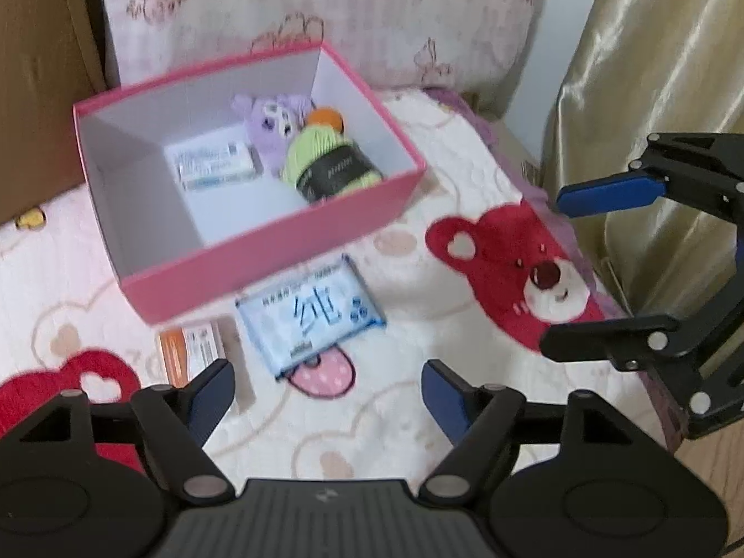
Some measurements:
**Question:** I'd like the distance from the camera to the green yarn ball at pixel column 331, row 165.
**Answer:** ~39.9 cm.

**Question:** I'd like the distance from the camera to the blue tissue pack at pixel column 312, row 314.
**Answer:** ~39.2 cm.

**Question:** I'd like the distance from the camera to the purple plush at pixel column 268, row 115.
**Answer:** ~44.3 cm.

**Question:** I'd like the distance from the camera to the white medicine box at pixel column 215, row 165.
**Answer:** ~43.0 cm.

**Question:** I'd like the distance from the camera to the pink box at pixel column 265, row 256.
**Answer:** ~36.3 cm.

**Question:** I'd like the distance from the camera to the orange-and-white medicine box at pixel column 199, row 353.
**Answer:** ~35.1 cm.

